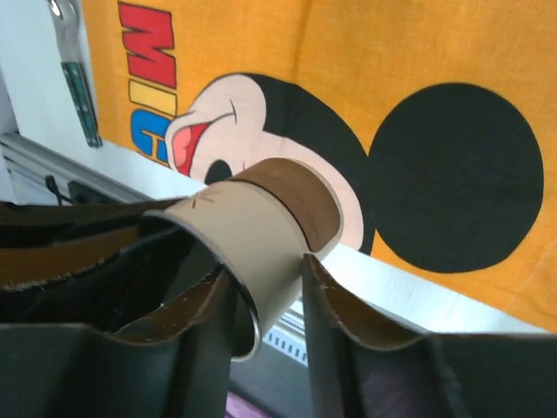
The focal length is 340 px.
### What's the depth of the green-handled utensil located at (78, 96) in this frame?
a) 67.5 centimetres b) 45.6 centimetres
b

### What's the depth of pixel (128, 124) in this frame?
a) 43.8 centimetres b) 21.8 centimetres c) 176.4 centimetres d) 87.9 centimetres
a

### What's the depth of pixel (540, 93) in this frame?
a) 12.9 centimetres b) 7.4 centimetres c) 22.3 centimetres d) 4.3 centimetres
c

